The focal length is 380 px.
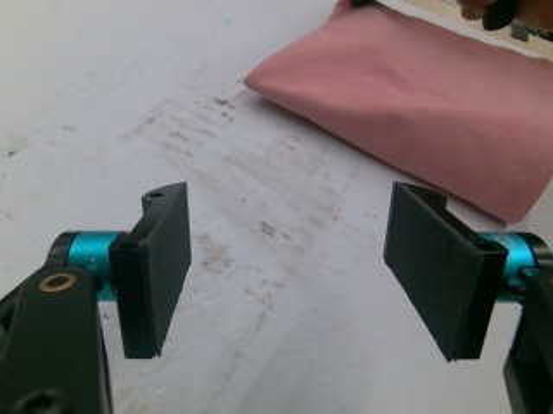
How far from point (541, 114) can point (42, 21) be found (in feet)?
1.143

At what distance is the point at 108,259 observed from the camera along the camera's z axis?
0.078 metres

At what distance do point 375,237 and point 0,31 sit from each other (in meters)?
0.289

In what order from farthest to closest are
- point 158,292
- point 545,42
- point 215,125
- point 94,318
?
point 545,42 → point 215,125 → point 158,292 → point 94,318

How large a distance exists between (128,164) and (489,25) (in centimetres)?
33.2

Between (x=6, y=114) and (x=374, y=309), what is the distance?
223mm

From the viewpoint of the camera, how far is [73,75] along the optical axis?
238 mm

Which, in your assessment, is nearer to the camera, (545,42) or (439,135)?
(439,135)

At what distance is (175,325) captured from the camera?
0.148 meters

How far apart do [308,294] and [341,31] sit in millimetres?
207

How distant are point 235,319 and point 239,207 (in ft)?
0.199

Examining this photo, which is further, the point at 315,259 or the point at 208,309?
the point at 315,259

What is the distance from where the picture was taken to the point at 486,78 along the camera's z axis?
0.267 metres

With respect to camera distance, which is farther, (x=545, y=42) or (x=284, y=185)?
(x=545, y=42)

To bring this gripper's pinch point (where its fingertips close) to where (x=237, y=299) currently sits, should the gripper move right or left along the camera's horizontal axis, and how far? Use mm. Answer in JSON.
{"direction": "left", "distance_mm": 20}

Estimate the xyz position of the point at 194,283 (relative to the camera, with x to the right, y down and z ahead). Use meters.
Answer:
(-0.036, 0.033, 0.161)

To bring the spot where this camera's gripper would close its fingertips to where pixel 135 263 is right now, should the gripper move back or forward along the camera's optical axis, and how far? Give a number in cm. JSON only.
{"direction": "back", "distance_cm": 4.0}

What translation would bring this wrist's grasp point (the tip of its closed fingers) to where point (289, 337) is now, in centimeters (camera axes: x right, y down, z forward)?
(0.2, 4.6, 4.1)

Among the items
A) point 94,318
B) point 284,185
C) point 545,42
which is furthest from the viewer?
point 545,42

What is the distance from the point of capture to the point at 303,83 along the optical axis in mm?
252

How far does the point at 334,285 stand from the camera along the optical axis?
0.175 m

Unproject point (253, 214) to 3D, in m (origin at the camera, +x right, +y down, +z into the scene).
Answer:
(-0.012, 0.004, 0.192)

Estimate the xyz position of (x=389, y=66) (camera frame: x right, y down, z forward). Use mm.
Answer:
(78, -97, 262)

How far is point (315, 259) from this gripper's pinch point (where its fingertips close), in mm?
73

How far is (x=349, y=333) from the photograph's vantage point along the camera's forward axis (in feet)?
0.530

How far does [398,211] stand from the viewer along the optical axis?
0.112 m

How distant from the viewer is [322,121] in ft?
0.787
